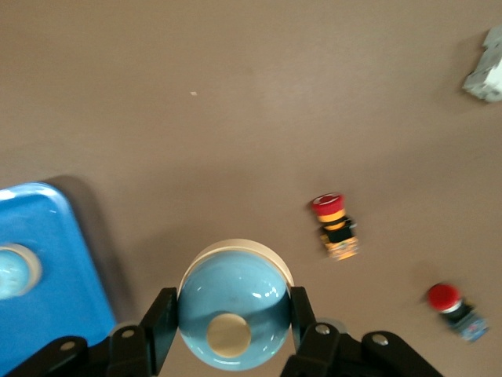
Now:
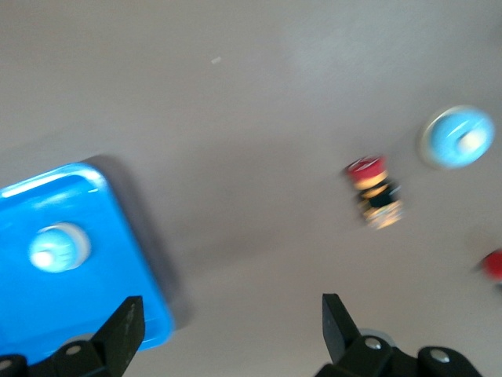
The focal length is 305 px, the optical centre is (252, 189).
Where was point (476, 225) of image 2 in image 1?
[421, 260]
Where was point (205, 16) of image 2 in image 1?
[186, 52]
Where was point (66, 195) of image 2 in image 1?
[21, 214]
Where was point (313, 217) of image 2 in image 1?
[277, 248]
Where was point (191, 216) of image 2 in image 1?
[156, 242]
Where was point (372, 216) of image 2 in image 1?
[334, 248]
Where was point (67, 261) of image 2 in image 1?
[14, 286]
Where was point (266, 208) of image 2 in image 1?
[232, 237]
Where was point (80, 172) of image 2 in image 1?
[40, 192]
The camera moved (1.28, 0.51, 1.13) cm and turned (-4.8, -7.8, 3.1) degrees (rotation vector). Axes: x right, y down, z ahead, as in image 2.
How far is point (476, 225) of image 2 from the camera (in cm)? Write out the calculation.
In image 1: (421, 260)
Lens distortion: small
Corrected for the turn = (421, 260) rotated by (4.8, 7.8, -3.1) degrees = (480, 228)
Disparity in x = 480 − 476 = 4 px, too small to triangulate
Depth by eye ≈ 36.7 cm
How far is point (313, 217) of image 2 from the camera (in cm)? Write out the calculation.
In image 1: (277, 248)
Lens distortion: small
Corrected for the turn = (277, 248) rotated by (4.8, 7.8, -3.1) degrees = (321, 220)
Disparity in x = 321 − 313 = 8 px, too small to triangulate
Depth by eye ≈ 37.8 cm
